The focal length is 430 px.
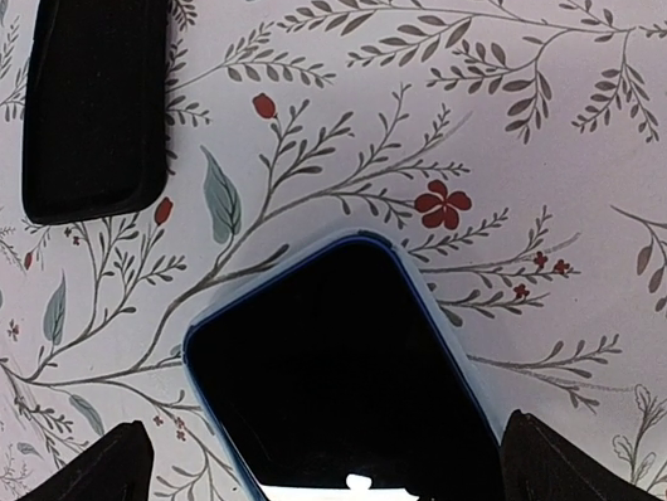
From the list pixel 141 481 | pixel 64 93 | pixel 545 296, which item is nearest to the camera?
pixel 141 481

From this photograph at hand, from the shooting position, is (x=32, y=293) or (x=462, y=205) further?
(x=32, y=293)

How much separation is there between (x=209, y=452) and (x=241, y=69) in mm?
133

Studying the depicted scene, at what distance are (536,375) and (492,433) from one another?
0.02m

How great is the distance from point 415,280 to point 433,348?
2.3cm

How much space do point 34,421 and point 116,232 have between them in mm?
112

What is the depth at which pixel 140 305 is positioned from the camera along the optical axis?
143 mm

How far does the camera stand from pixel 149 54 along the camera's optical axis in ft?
0.45

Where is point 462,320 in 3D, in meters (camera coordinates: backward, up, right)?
(-0.115, -0.020, 0.036)

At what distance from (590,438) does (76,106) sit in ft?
0.72

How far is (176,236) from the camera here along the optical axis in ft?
0.45

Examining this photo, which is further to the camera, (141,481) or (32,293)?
(32,293)

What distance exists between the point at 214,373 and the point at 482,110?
10.9 cm

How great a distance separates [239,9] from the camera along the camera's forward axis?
134mm

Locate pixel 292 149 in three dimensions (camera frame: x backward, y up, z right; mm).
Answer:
(-128, 31, -12)

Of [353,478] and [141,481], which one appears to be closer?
[141,481]

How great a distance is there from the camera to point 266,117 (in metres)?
0.13

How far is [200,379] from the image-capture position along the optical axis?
4.81 inches

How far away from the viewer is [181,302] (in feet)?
0.45

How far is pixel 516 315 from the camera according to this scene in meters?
0.11

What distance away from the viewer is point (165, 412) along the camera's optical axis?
140 millimetres

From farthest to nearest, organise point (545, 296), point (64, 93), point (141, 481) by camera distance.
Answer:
1. point (64, 93)
2. point (545, 296)
3. point (141, 481)

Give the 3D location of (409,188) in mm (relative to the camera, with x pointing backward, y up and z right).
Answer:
(-119, 17, 22)
